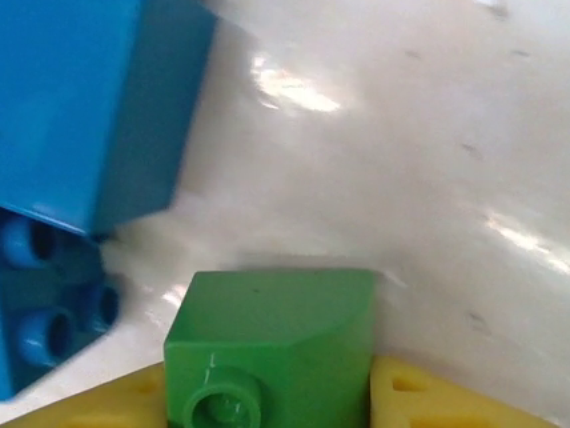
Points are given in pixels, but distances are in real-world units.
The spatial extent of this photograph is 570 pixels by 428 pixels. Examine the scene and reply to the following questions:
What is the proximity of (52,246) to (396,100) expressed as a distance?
64 millimetres

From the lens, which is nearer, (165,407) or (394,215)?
(165,407)

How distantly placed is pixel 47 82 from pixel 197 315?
39 millimetres

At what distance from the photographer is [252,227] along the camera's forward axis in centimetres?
10.1

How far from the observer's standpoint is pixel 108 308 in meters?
0.103

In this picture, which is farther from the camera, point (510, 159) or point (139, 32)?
point (510, 159)

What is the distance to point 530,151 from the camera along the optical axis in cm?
9.0

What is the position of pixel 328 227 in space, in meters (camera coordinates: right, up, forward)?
(0.008, -0.002, 0.098)

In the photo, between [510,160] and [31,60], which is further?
[510,160]

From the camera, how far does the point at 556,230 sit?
91 mm

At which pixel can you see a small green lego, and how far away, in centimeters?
(272,370), 6.9 centimeters

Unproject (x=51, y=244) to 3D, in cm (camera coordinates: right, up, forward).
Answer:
(-3.9, -0.5, 8.6)

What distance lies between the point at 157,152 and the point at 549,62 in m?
0.067

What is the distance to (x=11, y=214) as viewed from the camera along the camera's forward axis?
0.264 feet

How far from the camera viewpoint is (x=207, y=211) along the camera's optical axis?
0.102 meters

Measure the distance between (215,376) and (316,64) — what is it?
5.7 centimetres

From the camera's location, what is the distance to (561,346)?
0.094m

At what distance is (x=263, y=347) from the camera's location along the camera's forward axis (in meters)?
0.069
